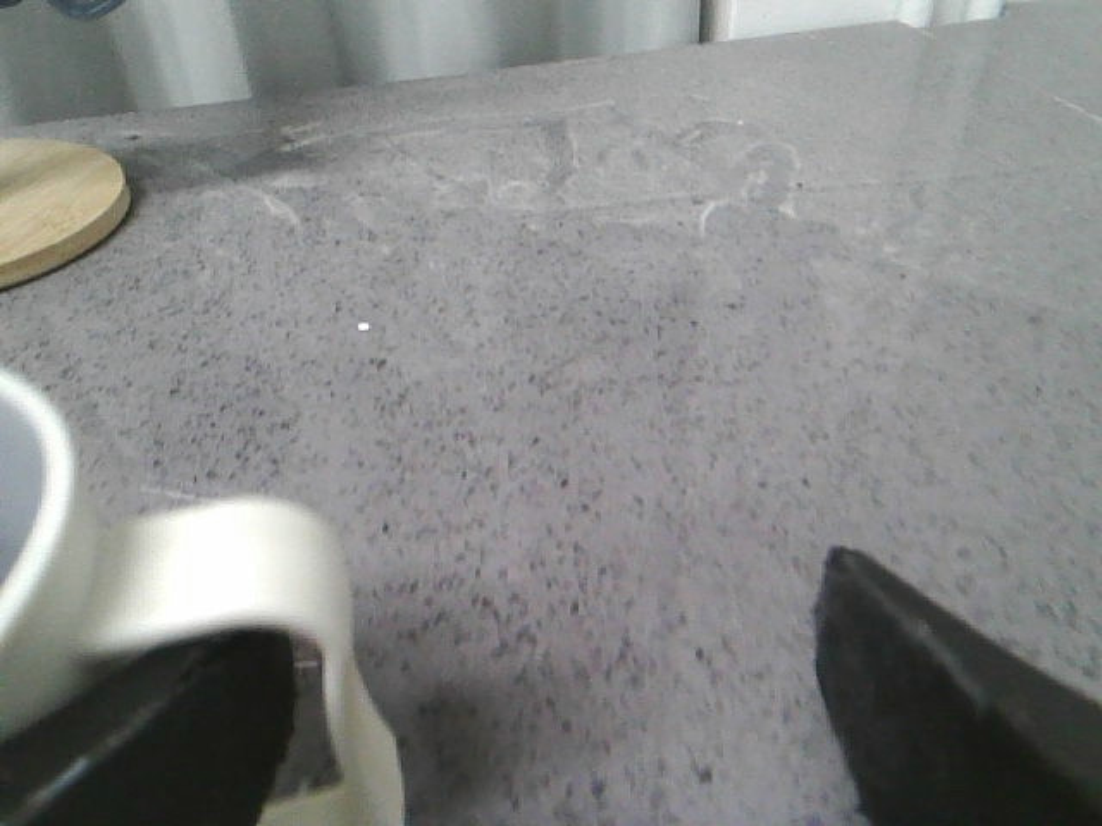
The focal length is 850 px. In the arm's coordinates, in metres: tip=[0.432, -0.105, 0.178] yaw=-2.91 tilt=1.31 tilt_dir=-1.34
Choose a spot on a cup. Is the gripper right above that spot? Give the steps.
Cup: at (93, 594)
Going straight down, the gripper lands: below the picture
Error right in the picture ≈ -0.050 m
Error up in the picture ≈ -0.013 m (measured parallel to the ground, though from here the point appears above the landing spot)
Picture right, in the arm's axes = (cos(yaw), sin(yaw)) = (cos(-2.91), sin(-2.91)) = (-0.973, -0.230)
Picture up, in the arm's axes = (-sin(yaw), cos(yaw)) = (0.230, -0.973)
Move = error right × picture right + error up × picture up = -0.050 × (-0.973, -0.230) + (-0.013) × (0.230, -0.973) = (0.046, 0.024) m
Target = tip + move = (0.432, -0.105) + (0.046, 0.024) = (0.478, -0.081) m
Length of the move = √(0.046² + 0.024²) = 0.052 m
Lined up (within 0.02 m)? 0.052 ≥ 0.02, so no
